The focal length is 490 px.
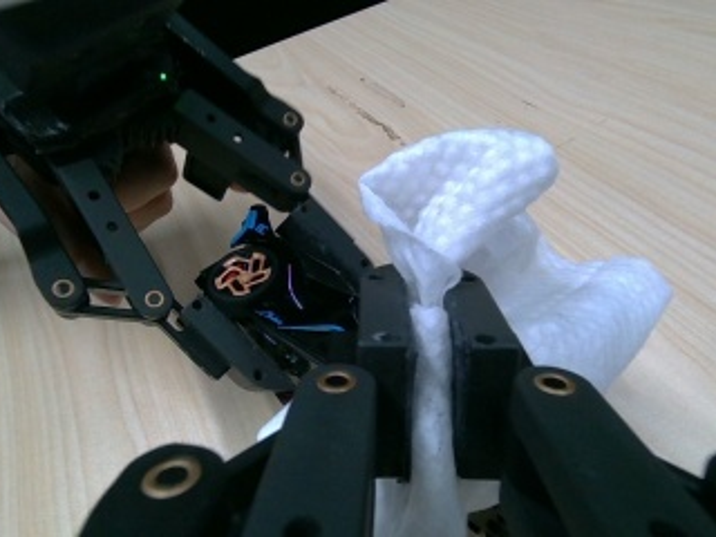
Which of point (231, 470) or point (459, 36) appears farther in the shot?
point (459, 36)

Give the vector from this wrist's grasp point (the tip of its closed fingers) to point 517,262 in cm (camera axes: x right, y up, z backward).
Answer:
(2.8, 0.8, -0.6)

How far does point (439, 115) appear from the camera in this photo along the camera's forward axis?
11.85 inches

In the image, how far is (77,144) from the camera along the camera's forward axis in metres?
0.136

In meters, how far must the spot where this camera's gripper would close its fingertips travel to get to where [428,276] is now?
0.021

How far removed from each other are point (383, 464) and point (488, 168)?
60mm

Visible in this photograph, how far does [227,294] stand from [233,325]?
0.034 ft

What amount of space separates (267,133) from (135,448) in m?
0.125

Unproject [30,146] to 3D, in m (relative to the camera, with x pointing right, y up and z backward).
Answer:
(-0.089, 0.033, -0.132)

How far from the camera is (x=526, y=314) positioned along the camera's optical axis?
116 mm

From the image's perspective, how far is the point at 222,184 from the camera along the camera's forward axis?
0.184m

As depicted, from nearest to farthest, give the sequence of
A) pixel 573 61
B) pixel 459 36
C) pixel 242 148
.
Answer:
pixel 242 148, pixel 573 61, pixel 459 36

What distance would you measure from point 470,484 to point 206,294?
0.099 m

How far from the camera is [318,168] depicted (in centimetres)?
28.4

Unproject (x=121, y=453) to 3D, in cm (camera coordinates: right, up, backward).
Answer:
(-8.7, -6.8, -18.1)

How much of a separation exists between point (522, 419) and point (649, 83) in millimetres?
303

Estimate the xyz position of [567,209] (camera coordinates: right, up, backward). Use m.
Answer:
(0.099, 0.028, -0.228)

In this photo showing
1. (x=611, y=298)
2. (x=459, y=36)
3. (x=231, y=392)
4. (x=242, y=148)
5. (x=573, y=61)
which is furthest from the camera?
(x=459, y=36)

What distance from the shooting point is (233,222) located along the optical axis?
0.263 metres

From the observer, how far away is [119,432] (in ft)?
0.613

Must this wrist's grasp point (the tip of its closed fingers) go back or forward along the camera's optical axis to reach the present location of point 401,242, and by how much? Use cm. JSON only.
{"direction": "back", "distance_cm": 2.1}

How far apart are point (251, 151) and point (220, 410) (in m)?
0.098

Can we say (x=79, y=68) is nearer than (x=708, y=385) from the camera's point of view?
Yes

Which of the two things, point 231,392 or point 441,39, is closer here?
point 231,392

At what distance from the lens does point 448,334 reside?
0.287 feet

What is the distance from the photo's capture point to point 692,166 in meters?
0.233

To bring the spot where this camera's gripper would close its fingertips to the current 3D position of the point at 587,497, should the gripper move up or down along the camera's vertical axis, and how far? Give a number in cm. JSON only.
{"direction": "down", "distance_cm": 1.6}
